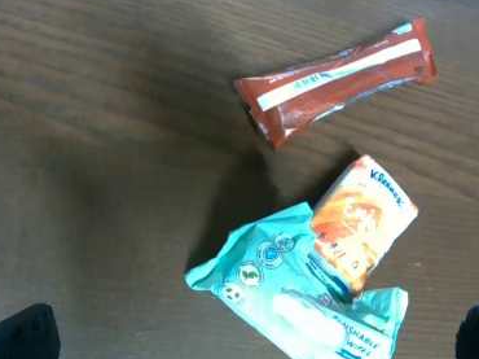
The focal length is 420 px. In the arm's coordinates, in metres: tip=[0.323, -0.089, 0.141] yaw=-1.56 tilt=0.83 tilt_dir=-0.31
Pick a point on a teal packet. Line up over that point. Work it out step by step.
Teal packet: at (334, 335)
Spot straight below the gripper: (163, 324)
Offset right in the picture ≈ 0.079 m
Offset up in the picture ≈ -0.004 m
Picture right, in the arm's axes = (cos(yaw), sin(yaw)) = (cos(-1.56), sin(-1.56)) = (0.011, -1.000)
Picture up, in the arm's axes = (-sin(yaw), cos(yaw)) = (1.000, 0.011)
Move = offset right · picture right + offset up · picture up = 0.079 · (0.011, -1.000) + (-0.004) · (1.000, 0.011) = (-0.003, -0.079) m
Target = tip + move = (0.323, -0.089) + (-0.003, -0.079) = (0.320, -0.168) m
Distance to move = √((-0.003)² + (-0.079)²) = 0.079 m
Lined up before moving (within 0.02 m)? 0.079 ≥ 0.02, so no
